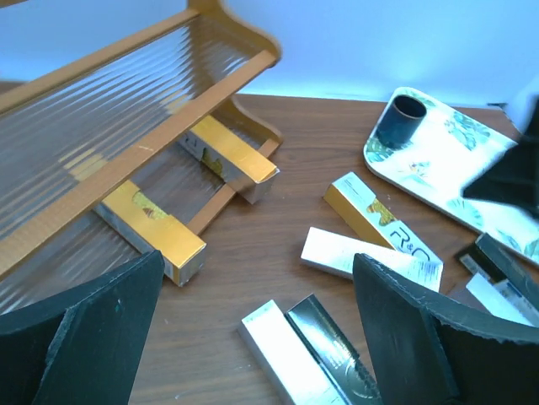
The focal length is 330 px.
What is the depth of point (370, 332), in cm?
12.0
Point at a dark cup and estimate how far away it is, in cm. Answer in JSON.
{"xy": [405, 114], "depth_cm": 59.5}
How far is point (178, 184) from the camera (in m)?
0.454
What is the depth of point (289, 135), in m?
0.583
